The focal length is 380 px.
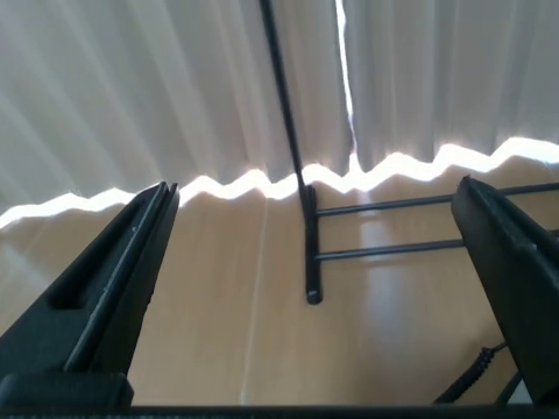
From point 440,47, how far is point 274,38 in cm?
50.2

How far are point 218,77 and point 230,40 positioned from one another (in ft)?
0.41

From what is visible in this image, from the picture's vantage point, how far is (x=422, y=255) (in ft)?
3.27

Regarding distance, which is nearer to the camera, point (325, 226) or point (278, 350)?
point (278, 350)

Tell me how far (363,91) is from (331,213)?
362 millimetres

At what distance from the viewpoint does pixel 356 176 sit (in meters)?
1.23

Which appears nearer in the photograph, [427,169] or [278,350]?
[278,350]

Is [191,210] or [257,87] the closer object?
[257,87]

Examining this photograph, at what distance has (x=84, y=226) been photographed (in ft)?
4.59

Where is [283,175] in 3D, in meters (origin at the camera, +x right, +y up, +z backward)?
(0.015, 0.114, -1.280)

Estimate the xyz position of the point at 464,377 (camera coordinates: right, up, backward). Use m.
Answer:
(0.374, -0.341, -0.760)

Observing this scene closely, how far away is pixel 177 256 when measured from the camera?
47.17 inches

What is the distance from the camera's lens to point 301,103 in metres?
1.13

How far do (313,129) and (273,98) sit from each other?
0.540ft

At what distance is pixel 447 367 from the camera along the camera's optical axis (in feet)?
2.62

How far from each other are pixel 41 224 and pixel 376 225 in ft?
4.06

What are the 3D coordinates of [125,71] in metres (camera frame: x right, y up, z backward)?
(-0.433, 0.388, -1.083)

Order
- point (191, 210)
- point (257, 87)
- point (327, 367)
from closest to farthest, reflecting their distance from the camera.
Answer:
point (327, 367) → point (257, 87) → point (191, 210)

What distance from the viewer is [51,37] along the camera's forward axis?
1019 mm

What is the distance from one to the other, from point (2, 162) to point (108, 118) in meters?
0.49

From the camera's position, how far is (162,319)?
1.05 m

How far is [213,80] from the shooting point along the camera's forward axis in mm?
1090

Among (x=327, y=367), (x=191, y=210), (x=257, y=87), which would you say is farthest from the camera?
(x=191, y=210)
